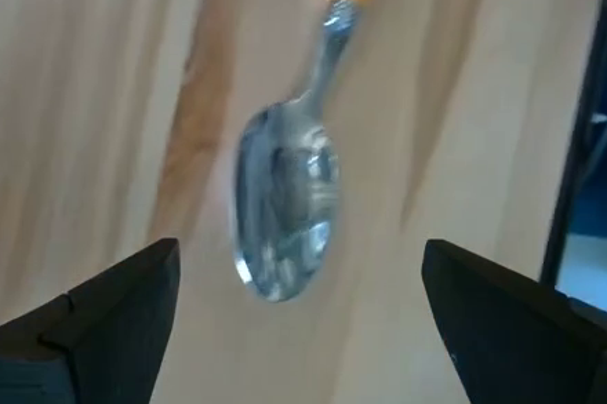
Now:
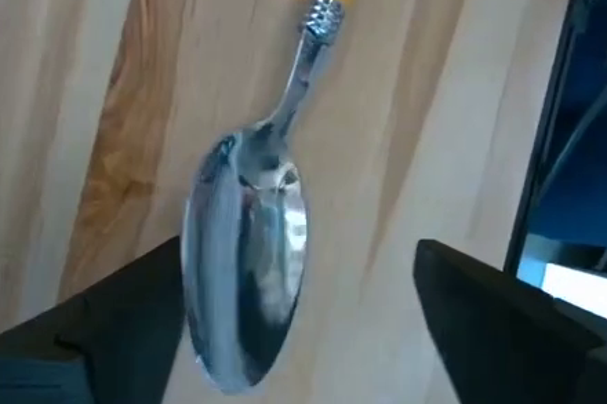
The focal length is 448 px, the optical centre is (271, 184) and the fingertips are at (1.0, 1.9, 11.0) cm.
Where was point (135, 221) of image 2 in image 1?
[204, 168]
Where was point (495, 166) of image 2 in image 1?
[527, 149]
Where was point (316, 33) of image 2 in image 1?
[334, 31]
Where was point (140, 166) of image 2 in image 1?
[208, 127]
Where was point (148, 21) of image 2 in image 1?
[212, 19]
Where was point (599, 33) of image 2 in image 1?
out of view
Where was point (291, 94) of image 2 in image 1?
[318, 79]
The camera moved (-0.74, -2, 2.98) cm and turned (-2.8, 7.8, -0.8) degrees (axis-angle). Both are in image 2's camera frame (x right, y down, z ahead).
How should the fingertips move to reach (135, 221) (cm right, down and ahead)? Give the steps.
In image 1: (204, 168)
Lens distortion: small
Without the rotation = (204, 168) rotated by (2.8, -7.8, 0.8) degrees = (140, 144)
Parallax in y = 144 - 221 = -77 px
Pixels from centre = 144 - 184 = -40 px
Depth = (focal length * move down - pixels from centre * move ahead) / parallax = (448 * (-2) - (-40) * 2.98) / (-77) = (-896 - (-119.2)) / (-77) = -776.8 / (-77) = 10.1 cm
Right of the camera = (x - centre x) * depth / focal length = (135 - 271) * 10.1 / 448 = -3.1 cm
Down from the camera = (y - centre y) * depth / focal length = (221 - 184) * 10.1 / 448 = 0.8 cm
Offset = (right, down, depth) - fingertips = (-3.1, 0.8, 10.1) - (1.0, 1.9, 11.0) = (-4.1, -1.1, -0.9) cm
Is that point where the fingertips would close? maybe
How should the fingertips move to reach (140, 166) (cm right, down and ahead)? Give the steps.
In image 1: (208, 127)
Lens distortion: small
Without the rotation = (208, 127) rotated by (2.8, -7.8, 0.8) degrees = (144, 101)
Parallax in y = 101 - 166 = -65 px
Pixels from centre = 101 - 184 = -83 px
Depth = (focal length * move down - pixels from centre * move ahead) / parallax = (448 * (-2) - (-83) * 2.98) / (-65) = (-896 - (-247.34)) / (-65) = -648.66 / (-65) = 10.0 cm
Right of the camera = (x - centre x) * depth / focal length = (140 - 271) * 10.0 / 448 = -2.9 cm
Down from the camera = (y - centre y) * depth / focal length = (166 - 184) * 10.0 / 448 = -0.4 cm
Offset = (right, down, depth) - fingertips = (-2.9, -0.4, 10.0) - (1.0, 1.9, 11.0) = (-3.9, -2.3, -1.0) cm
Is that point where the fingertips would close? no
